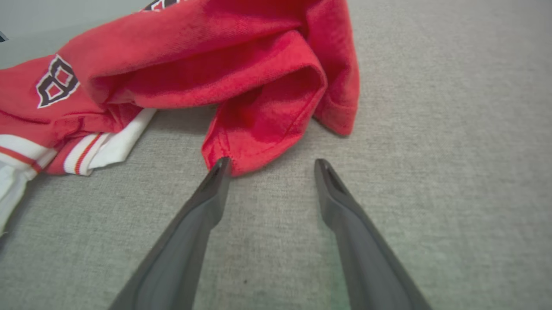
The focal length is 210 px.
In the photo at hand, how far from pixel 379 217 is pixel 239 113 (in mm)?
87

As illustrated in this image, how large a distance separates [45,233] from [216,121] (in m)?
0.106

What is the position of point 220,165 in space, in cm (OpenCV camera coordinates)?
(-2.5, 0.6, 9.7)

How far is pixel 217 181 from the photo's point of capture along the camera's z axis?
0.088m

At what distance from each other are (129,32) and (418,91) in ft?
0.541

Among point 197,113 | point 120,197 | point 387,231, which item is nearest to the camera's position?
point 387,231

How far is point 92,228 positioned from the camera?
101 millimetres

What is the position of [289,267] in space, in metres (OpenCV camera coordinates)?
(0.006, 0.047, 0.085)

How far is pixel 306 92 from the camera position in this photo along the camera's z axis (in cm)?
9.5

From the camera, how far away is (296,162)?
11.2 centimetres

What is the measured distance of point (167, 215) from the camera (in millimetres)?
102

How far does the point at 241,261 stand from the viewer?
0.088m

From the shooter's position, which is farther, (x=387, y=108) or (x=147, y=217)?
(x=387, y=108)

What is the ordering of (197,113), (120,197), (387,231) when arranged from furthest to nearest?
1. (197,113)
2. (120,197)
3. (387,231)

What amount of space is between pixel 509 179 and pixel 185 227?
0.480 ft

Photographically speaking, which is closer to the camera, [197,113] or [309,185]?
[309,185]

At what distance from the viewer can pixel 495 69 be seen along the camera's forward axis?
142 mm

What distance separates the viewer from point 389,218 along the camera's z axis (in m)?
0.092

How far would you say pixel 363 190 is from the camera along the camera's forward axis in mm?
100

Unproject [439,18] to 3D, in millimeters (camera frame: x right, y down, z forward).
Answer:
(160, -130, 195)

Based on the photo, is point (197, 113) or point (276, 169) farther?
point (197, 113)

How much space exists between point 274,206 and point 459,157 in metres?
0.098

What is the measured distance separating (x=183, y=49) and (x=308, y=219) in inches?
3.67
